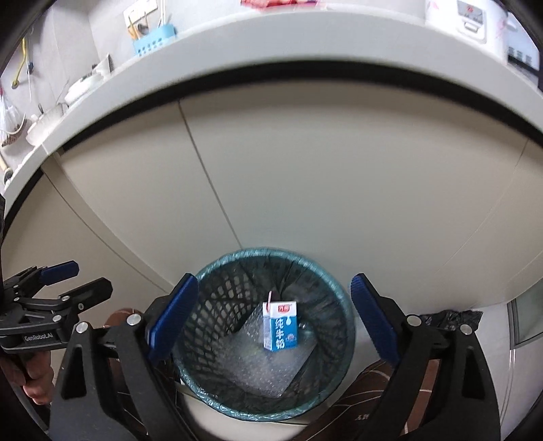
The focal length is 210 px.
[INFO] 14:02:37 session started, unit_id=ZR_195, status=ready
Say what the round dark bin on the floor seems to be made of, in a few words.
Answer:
Plastic
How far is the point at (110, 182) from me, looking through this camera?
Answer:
Approximately 28.1 cm
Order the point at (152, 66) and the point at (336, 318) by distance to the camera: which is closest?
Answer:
The point at (152, 66)
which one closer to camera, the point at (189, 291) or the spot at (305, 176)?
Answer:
The point at (189, 291)
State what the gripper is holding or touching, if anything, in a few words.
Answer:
Nothing
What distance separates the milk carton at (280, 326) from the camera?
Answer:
Approximately 40.1 cm
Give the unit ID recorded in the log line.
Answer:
ZR_195
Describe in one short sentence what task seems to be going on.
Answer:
A carton seems to be getting thrown away in a bin.
